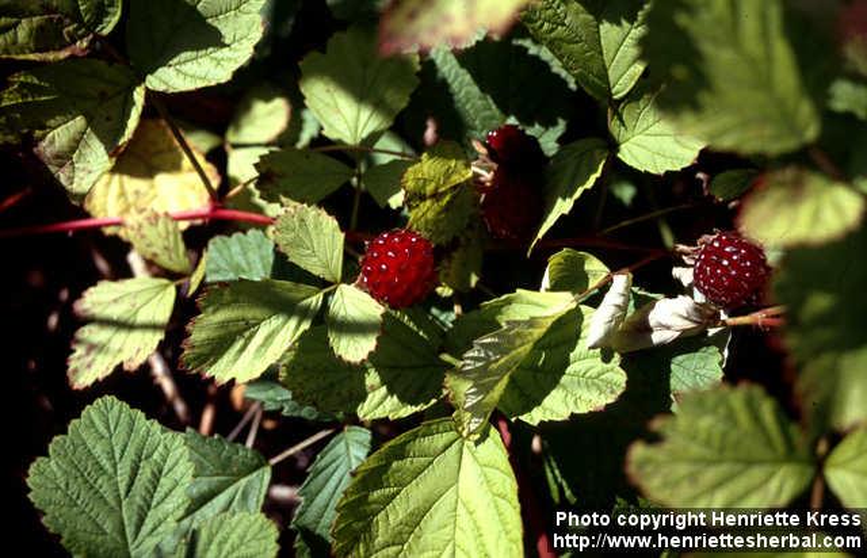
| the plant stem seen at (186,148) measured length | 1 inch |
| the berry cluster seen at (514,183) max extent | 1 inch |
